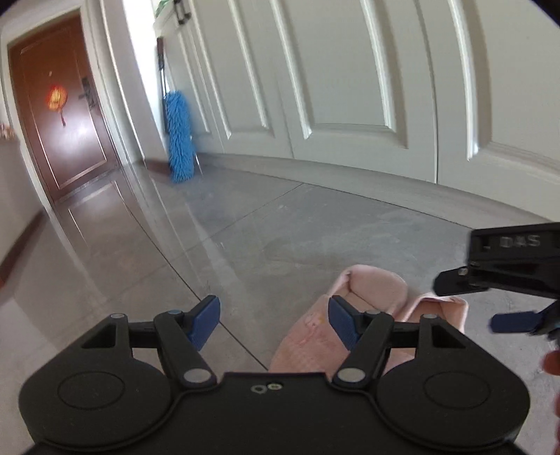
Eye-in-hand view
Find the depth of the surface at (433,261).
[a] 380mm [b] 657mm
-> [a] 380mm
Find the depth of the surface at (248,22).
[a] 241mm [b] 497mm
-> [b] 497mm
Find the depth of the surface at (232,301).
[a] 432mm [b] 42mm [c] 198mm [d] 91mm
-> [a] 432mm
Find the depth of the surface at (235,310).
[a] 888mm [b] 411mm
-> [b] 411mm
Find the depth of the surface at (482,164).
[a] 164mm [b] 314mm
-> [b] 314mm
